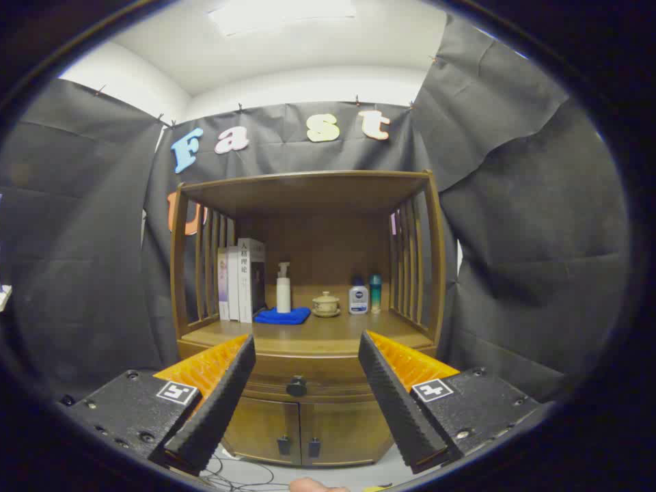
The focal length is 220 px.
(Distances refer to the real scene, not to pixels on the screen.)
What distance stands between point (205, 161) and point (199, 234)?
990 millimetres

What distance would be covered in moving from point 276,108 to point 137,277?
5.283 feet

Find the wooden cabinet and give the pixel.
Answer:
[308,424]

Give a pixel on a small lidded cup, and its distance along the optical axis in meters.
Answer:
[326, 304], 0.643 meters

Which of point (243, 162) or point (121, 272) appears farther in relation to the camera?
point (243, 162)

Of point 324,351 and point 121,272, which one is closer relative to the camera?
point 324,351

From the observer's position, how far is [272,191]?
489mm

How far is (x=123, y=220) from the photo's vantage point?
0.82 meters

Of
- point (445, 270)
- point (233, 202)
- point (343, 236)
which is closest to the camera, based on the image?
point (445, 270)

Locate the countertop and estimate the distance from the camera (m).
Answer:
(335,335), 0.480 m

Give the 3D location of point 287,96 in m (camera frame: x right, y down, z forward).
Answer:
(-0.289, -1.407, 1.355)

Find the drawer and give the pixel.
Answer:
(308, 383)

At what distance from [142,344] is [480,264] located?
72.81 inches

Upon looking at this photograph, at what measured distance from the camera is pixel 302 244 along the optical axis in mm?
744

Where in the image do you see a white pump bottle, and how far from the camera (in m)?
(283,288), 0.673 m

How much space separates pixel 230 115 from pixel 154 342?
1.89 m

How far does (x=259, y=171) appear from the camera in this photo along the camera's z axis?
1190 mm

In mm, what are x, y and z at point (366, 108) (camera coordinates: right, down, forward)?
(319, -1179, 1313)

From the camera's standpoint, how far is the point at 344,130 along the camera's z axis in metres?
1.26

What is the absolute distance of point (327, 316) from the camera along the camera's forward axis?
2.109 feet

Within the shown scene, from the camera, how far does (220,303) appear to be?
0.57 meters

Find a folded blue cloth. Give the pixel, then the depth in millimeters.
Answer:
(285, 318), 573 millimeters

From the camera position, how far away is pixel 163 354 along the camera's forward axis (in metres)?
0.88
